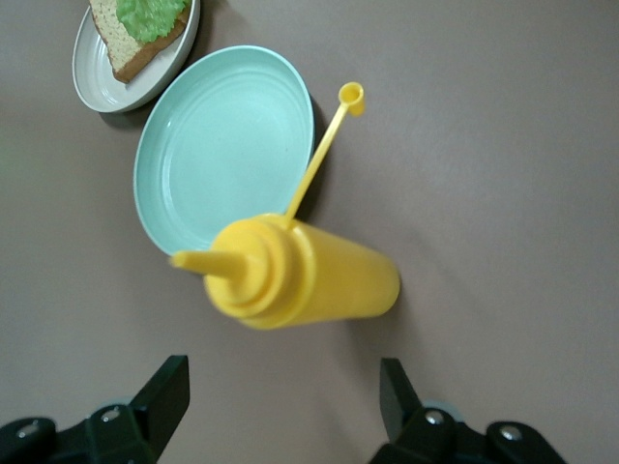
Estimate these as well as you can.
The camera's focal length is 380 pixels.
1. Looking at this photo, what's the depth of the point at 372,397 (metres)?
0.257 metres
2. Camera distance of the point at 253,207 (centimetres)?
32.0 centimetres
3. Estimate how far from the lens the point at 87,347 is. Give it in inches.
15.6 inches
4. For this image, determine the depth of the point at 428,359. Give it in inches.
9.6 inches
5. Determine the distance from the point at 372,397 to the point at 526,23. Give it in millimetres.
278 millimetres
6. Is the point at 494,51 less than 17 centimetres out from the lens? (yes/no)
no
